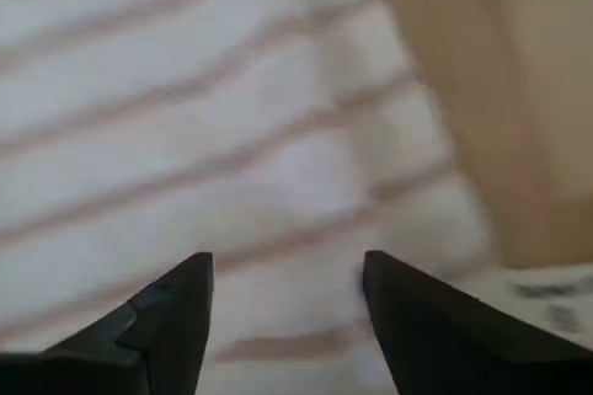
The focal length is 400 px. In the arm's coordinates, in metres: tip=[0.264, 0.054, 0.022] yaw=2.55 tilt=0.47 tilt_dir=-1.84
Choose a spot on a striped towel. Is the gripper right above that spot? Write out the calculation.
Striped towel: pixel (108, 148)
Spot straight below the gripper: (297, 269)
Offset right in the picture ~ -0.069 m
Offset up in the picture ~ 0.044 m
Picture right, in the arm's axes = (cos(yaw), sin(yaw)) = (cos(2.55), sin(2.55)) = (-0.830, 0.558)
Picture up, in the arm's axes = (-sin(yaw), cos(yaw)) = (-0.558, -0.830)
Move = offset right * picture right + offset up * picture up = -0.069 * (-0.830, 0.558) + 0.044 * (-0.558, -0.830) = (0.033, -0.075) m
Goal = tip + move = (0.264, 0.054) + (0.033, -0.075) = (0.297, -0.021) m
Distance to move = sqrt(0.033**2 + (-0.075)**2) = 0.082 m
Lined up (within 0.02 m)? 0.082 >= 0.02, so no
